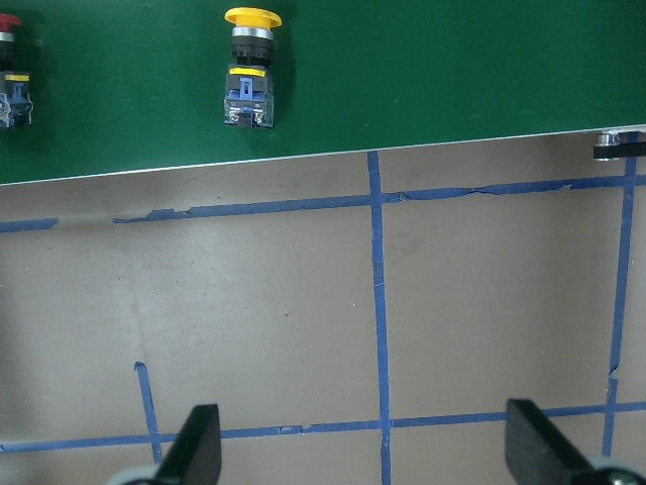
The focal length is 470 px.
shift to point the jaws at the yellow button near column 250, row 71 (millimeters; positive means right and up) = (-64, +157)
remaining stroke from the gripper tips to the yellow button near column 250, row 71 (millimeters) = 182
